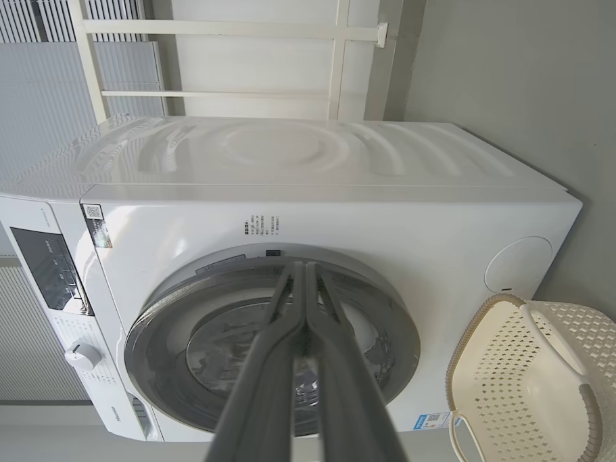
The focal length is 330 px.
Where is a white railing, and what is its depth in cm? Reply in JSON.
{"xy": [336, 31], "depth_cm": 99.0}
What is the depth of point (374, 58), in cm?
107.7
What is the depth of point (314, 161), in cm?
51.3
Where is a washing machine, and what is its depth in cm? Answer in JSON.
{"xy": [161, 219], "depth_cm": 40.8}
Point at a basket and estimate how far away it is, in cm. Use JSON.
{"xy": [561, 393], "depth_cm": 51.1}
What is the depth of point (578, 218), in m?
0.462
